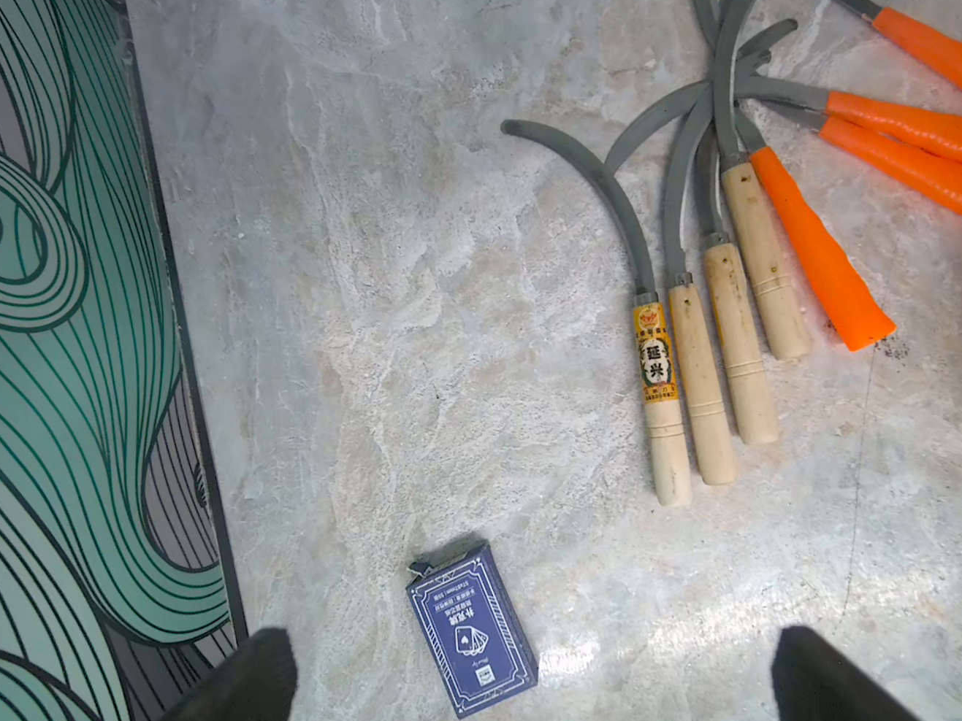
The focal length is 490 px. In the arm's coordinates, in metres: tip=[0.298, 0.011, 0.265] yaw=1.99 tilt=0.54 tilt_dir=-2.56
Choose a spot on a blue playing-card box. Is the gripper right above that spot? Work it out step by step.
Blue playing-card box: pixel (483, 657)
Where the gripper would land: (565, 465)
Offset right in the image ≈ -0.055 m
Offset up in the image ≈ -0.119 m
Image right, in the arm's axes = (cos(yaw), sin(yaw)) = (cos(1.99), sin(1.99)) = (-0.407, 0.913)
Image up, in the arm's axes = (-sin(yaw), cos(yaw)) = (-0.913, -0.407)
Move = offset right × image right + offset up × image up = -0.055 × (-0.407, 0.913) + (-0.119) × (-0.913, -0.407) = (0.131, -0.002) m
Target = tip + move = (0.298, 0.011) + (0.131, -0.002) = (0.429, 0.009) m
Distance to move = √(0.131² + (-0.002)²) = 0.131 m
Lined up (within 0.02 m)? 0.131 ≥ 0.02, so no
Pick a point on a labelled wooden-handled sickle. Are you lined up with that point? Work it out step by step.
Labelled wooden-handled sickle: pixel (649, 319)
Where the gripper would land: (565, 465)
Offset right in the image ≈ 0.058 m
Offset up in the image ≈ 0.096 m
Image right, in the arm's axes = (cos(yaw), sin(yaw)) = (cos(1.99), sin(1.99)) = (-0.407, 0.913)
Image up, in the arm's axes = (-sin(yaw), cos(yaw)) = (-0.913, -0.407)
Move = offset right × image right + offset up × image up = 0.058 × (-0.407, 0.913) + 0.096 × (-0.913, -0.407) = (-0.111, 0.014) m
Target = tip + move = (0.298, 0.011) + (-0.111, 0.014) = (0.187, 0.025) m
Distance to move = √((-0.111)² + 0.014²) = 0.112 m
Lined up (within 0.02 m)? 0.112 ≥ 0.02, so no
